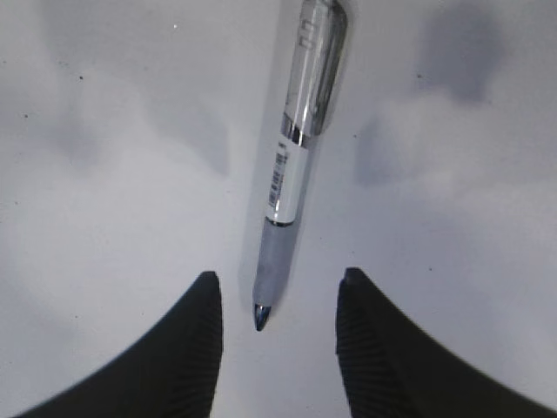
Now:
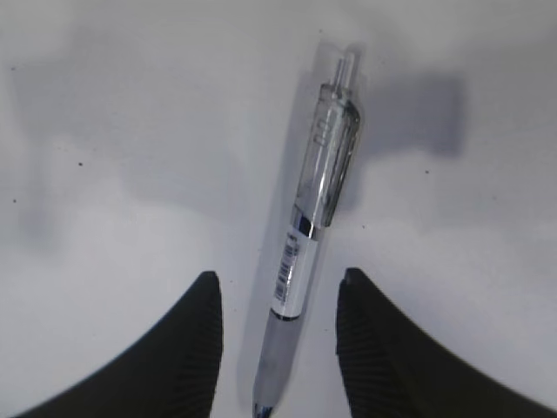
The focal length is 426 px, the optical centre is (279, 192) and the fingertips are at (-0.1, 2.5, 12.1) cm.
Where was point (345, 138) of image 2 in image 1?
[332, 41]
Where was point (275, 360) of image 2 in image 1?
[271, 265]
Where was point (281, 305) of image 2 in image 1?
[274, 211]
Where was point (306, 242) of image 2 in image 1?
[296, 150]
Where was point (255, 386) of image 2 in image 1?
[255, 287]
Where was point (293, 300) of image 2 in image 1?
[286, 206]
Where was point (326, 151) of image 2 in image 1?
[313, 55]
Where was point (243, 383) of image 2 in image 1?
[244, 289]
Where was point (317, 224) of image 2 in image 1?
[306, 132]
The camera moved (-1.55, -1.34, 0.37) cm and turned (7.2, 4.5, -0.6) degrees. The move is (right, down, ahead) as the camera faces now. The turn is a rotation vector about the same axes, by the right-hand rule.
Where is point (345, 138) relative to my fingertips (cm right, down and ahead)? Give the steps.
Match in image 1: (332, 41)
Lens distortion: small
Corrected for the turn = (332, 41) rotated by (-7.2, -4.5, 0.6) degrees = (298, 100)
Shift in x = 298 - 345 = -47 px
Pixels from centre = 298 - 279 = 19 px
Depth = (focal length * move right - pixels from centre * move ahead) / shift = (426 * (-1.55) - 19 * 0.37) / (-47) = (-660.3 - 7.03) / (-47) = -667.33 / (-47) = 14.2 cm
Right of the camera = (x - centre x) * depth / focal length = (345 - 279) * 14.2 / 426 = 2.2 cm
Down from the camera = (y - centre y) * depth / focal length = (138 - 192) * 14.2 / 426 = -1.8 cm
From the fingertips = (right, down, depth) - fingertips = (2.2, -1.8, 14.2) - (-0.1, 2.5, 12.1) = (2.3, -4.3, 2.1) cm
Between the fingers? no
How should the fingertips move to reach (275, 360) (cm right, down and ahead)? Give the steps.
Match in image 1: (271, 265)
Lens distortion: small
Corrected for the turn = (271, 265) rotated by (-7.2, -4.5, 0.6) degrees = (236, 322)
Shift in x = 236 - 275 = -39 px
Pixels from centre = 236 - 279 = -43 px
Depth = (focal length * move right - pixels from centre * move ahead) / shift = (426 * (-1.55) - (-43) * 0.37) / (-39) = (-660.3 - (-15.91)) / (-39) = -644.39 / (-39) = 16.5 cm
Right of the camera = (x - centre x) * depth / focal length = (275 - 279) * 16.5 / 426 = -0.2 cm
Down from the camera = (y - centre y) * depth / focal length = (360 - 192) * 16.5 / 426 = 6.5 cm
From the fingertips = (right, down, depth) - fingertips = (-0.2, 6.5, 16.5) - (-0.1, 2.5, 12.1) = (-0.1, 4.0, 4.4) cm
Between the fingers? no
